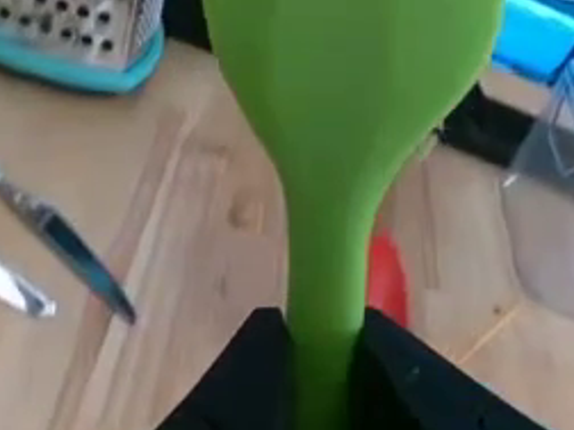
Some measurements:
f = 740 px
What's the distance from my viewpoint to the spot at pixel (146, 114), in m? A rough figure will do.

0.48 meters

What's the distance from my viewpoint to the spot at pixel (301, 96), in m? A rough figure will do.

0.09 meters

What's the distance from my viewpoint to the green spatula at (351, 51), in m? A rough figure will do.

0.08 meters

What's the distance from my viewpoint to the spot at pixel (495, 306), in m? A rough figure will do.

0.48 meters

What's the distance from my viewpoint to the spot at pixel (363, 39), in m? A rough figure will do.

0.08 meters

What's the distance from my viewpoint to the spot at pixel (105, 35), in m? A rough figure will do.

0.44 meters

